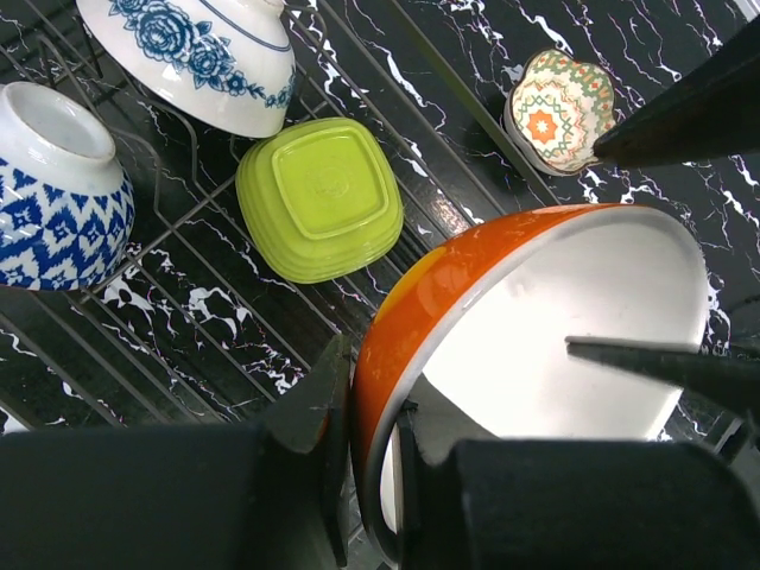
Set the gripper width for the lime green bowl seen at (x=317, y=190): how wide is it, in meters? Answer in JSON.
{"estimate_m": 0.095}
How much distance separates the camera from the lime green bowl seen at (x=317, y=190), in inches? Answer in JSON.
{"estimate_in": 10.5}
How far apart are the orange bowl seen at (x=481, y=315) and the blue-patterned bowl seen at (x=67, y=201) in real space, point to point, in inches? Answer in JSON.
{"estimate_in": 7.5}
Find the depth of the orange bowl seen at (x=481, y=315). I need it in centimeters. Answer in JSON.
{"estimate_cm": 16.2}
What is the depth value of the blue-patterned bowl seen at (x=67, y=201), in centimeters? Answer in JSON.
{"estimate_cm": 20.8}
